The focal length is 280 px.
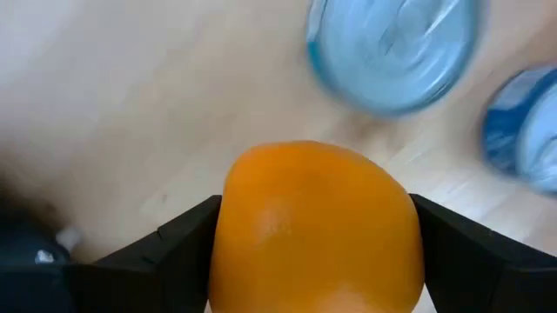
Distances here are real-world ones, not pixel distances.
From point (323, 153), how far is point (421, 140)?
0.461ft

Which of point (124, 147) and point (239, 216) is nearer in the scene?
point (239, 216)

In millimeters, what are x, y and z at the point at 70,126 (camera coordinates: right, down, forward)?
(-123, -19, 163)

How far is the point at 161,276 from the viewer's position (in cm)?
6.2

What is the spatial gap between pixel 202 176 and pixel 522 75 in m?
0.22

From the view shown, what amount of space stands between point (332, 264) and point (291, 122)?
0.12m

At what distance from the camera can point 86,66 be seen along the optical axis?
15.4cm

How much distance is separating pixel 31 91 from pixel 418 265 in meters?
0.20

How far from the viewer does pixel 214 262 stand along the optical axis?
0.08m

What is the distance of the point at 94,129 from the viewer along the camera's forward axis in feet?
0.54

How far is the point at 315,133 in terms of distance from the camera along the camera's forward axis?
183 millimetres

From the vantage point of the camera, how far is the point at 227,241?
0.250 ft

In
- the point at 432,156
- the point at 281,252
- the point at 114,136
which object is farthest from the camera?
the point at 432,156

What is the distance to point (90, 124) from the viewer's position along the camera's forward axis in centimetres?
16.4

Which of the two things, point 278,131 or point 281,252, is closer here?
point 281,252

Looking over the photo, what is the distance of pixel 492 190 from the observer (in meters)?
0.22

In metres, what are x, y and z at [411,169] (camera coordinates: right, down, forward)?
(0.093, 0.008, 0.202)
